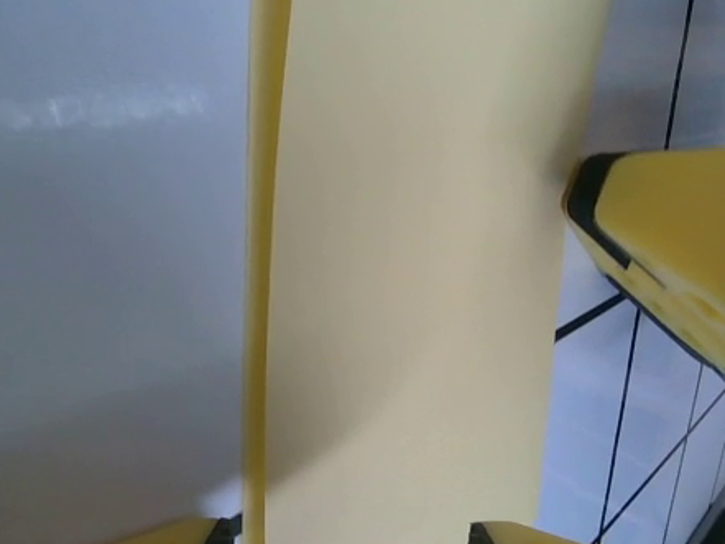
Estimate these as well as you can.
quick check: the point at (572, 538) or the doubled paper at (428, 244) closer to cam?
the doubled paper at (428, 244)
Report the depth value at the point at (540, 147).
141 mm
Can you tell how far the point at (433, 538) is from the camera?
142 mm
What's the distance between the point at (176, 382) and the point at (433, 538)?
85 mm
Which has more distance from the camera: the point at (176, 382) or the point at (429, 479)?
the point at (429, 479)
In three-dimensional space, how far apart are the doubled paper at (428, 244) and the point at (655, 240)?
43 mm
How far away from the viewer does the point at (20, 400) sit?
68 mm
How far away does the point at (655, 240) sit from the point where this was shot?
123 mm
